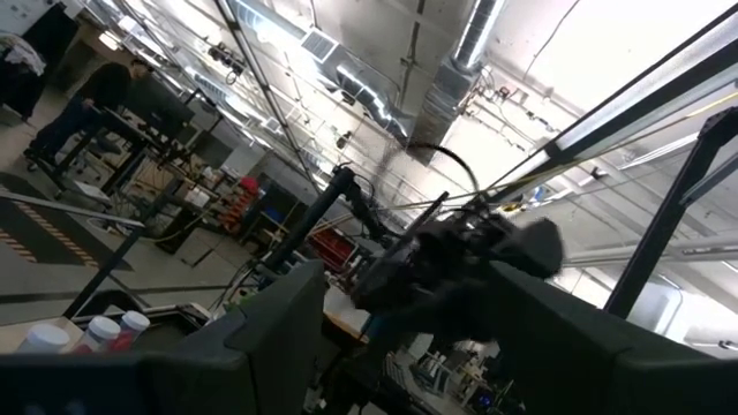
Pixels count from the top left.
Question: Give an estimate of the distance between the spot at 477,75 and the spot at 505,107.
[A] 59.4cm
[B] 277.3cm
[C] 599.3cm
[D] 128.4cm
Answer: [A]

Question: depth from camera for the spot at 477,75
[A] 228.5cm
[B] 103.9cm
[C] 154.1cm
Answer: [A]

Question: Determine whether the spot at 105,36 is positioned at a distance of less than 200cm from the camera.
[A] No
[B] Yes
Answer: [A]

